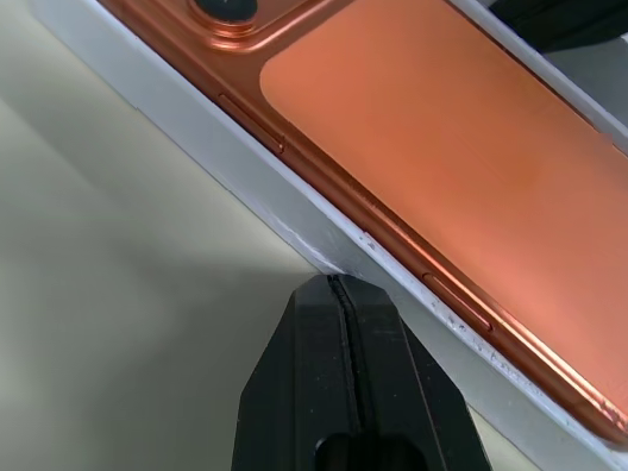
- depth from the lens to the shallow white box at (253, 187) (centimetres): 9.6
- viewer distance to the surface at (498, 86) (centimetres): 11.4
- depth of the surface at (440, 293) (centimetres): 8.8
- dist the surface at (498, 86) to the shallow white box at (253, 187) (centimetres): 6.4
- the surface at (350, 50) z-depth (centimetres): 10.1
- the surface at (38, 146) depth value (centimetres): 9.5
